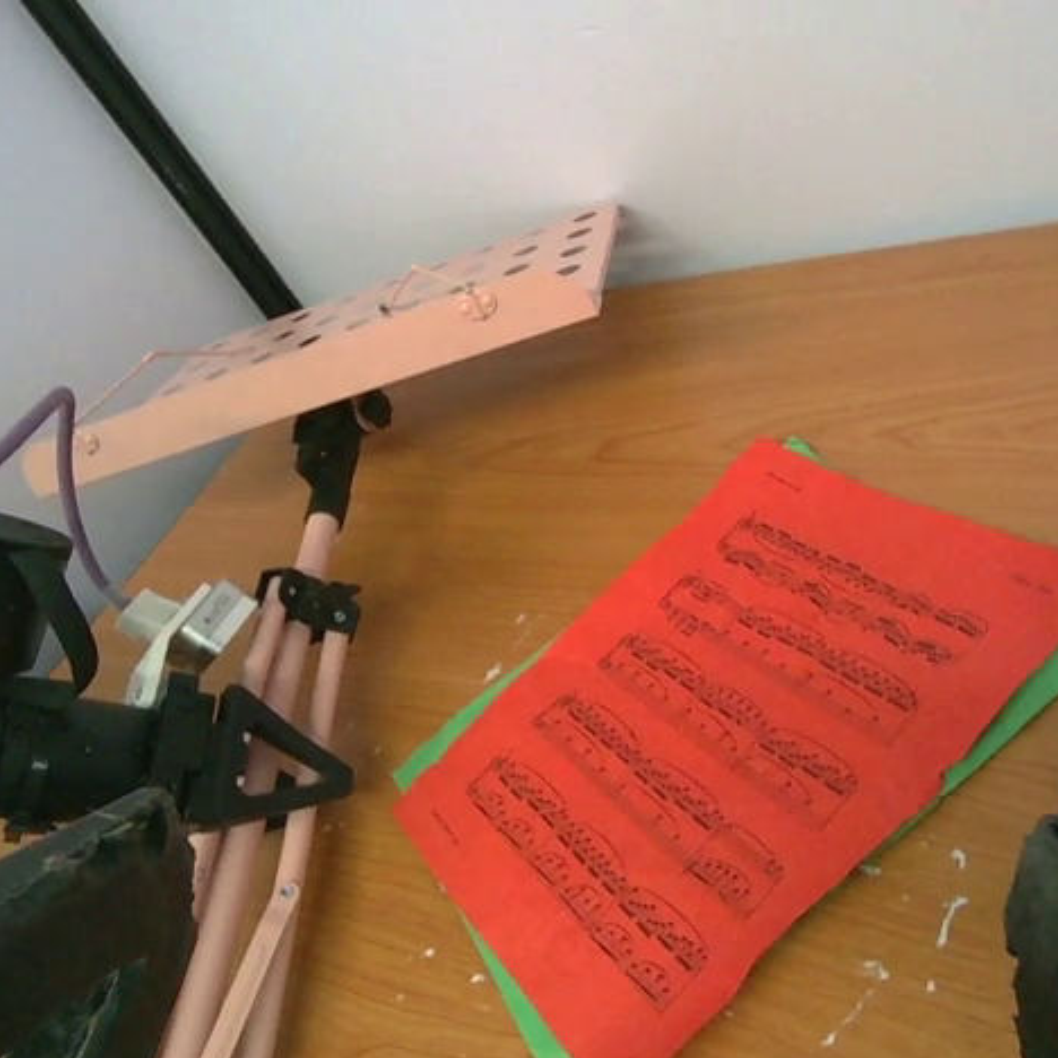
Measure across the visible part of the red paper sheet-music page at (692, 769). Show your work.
Actual size ~ 29.4 cm
Endpoints: (502, 961), (946, 516)
Size in pixels = sqrt((946 - 502)**2 + (961 - 516)**2) = 629 px
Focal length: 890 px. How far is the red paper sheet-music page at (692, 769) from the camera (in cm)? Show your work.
Distance = focal length * actual size / size in pixels = 890 * 29.4 / 629 = 41.6 cm
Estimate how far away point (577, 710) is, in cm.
45.2
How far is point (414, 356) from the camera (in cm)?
52.0
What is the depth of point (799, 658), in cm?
41.8
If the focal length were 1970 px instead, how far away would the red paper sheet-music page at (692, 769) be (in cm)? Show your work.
Distance = focal length * actual size / size in pixels = 1970 * 29.4 / 629 = 92.1 cm
